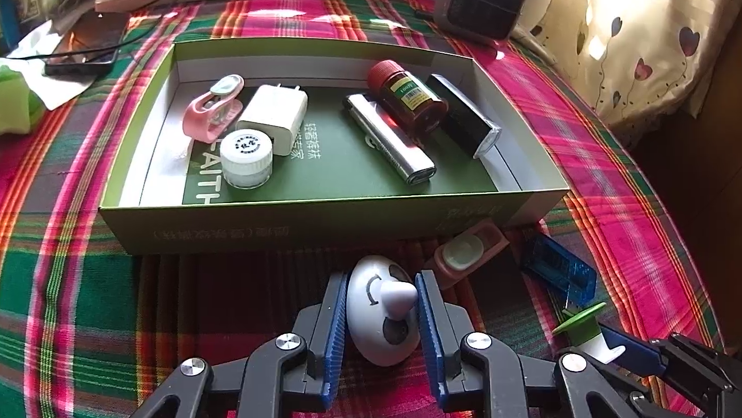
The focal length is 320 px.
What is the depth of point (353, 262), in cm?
14.5
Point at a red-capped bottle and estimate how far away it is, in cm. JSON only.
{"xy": [401, 93], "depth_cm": 19.5}
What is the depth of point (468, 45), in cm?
37.5
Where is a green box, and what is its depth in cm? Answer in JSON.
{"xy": [154, 207], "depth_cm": 9.4}
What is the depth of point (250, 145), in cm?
14.6
